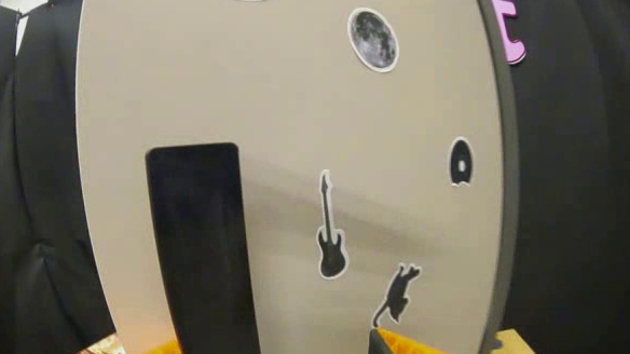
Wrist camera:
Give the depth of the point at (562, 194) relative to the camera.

roughly 78.7 centimeters

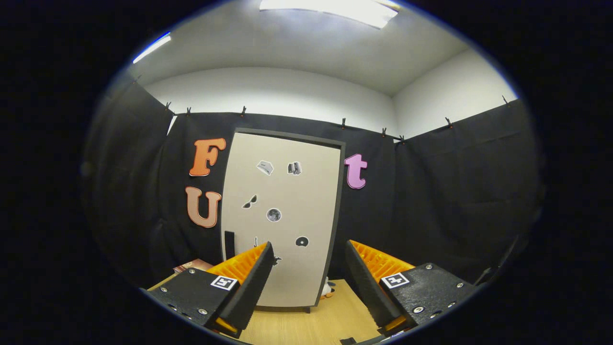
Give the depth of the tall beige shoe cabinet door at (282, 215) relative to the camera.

roughly 37.7 centimeters

